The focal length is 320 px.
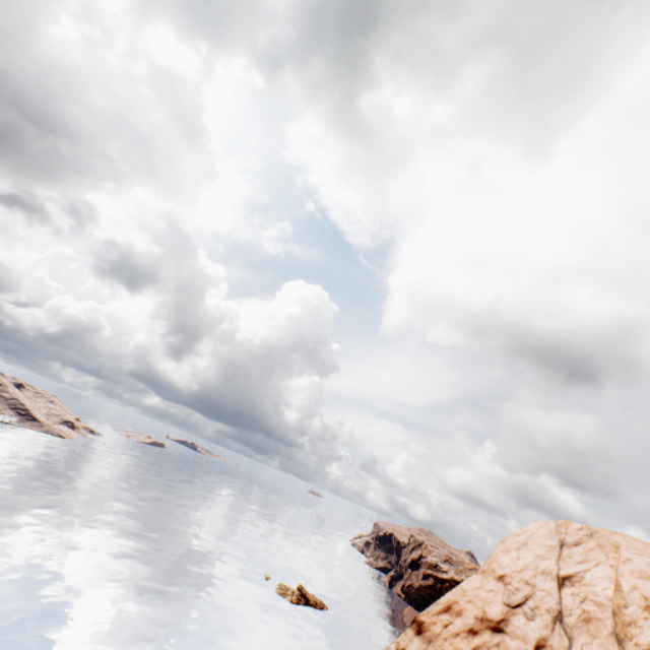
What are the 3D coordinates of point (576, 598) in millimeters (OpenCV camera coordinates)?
(23626, 25726, 30547)

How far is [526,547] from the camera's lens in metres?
38.8

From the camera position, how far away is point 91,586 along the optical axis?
134ft

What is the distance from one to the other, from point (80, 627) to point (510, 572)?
4713 cm

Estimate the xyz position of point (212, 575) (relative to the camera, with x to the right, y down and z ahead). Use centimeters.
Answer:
(-1972, 4398, 5709)

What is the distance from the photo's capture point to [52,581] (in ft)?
127

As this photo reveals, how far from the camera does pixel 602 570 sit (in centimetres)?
3080

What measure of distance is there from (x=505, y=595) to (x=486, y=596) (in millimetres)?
2172

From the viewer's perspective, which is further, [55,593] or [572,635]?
[55,593]

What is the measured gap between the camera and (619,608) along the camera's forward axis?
2562 centimetres

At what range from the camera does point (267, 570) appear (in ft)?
229

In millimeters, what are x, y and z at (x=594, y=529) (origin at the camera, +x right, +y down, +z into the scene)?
(29506, 22393, 35562)

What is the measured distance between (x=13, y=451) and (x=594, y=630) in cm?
11226

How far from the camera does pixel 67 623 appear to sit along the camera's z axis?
110ft

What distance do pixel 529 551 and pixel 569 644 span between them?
34.2 feet

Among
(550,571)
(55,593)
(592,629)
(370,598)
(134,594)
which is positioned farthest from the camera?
(370,598)

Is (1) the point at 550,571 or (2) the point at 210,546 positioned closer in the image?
(1) the point at 550,571

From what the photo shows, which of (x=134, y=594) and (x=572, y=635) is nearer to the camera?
(x=572, y=635)

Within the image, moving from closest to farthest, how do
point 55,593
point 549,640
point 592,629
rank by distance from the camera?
point 592,629 → point 549,640 → point 55,593

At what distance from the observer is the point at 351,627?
193 ft

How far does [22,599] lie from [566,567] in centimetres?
5695

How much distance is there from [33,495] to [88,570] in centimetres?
2732

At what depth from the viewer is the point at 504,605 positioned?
35.4 metres
